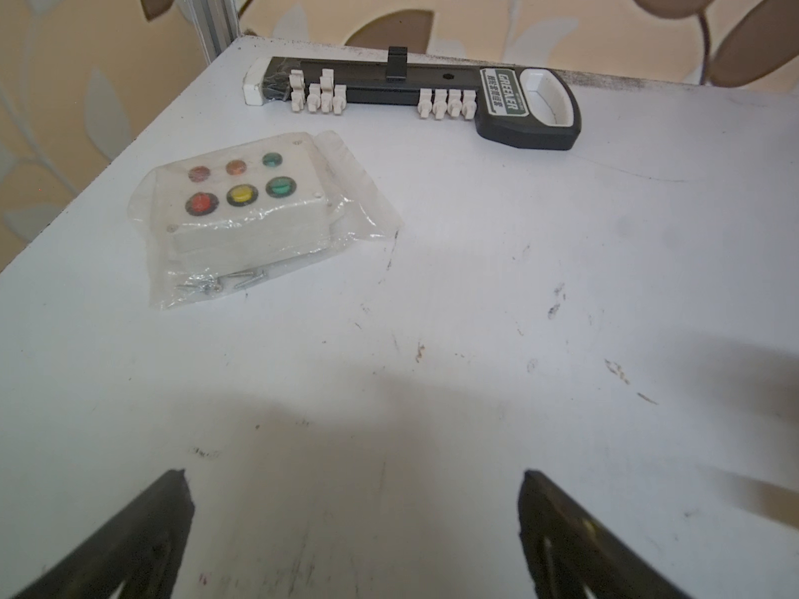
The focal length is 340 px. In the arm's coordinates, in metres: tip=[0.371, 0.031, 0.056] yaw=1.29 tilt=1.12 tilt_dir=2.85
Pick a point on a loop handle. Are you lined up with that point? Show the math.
Loop handle: at (531, 129)
Going straight down, the gripper lands at: (351, 511)
Offset right in the image ~ 0.135 m
Offset up in the image ~ 0.226 m
Image right, in the arm's axes = (cos(yaw), sin(yaw)) = (cos(1.29), sin(1.29)) = (0.277, 0.961)
Image up, in the arm's axes = (-sin(yaw), cos(yaw)) = (-0.961, 0.277)
Move = offset right * image right + offset up * image up = 0.135 * (0.277, 0.961) + 0.226 * (-0.961, 0.277) = (-0.180, 0.192) m
Goal = tip + move = (0.371, 0.031) + (-0.180, 0.192) = (0.191, 0.223) m
Length of the move = sqrt((-0.180)**2 + 0.192**2) = 0.263 m
Lined up (within 0.02 m)? 0.263 >= 0.02, so no
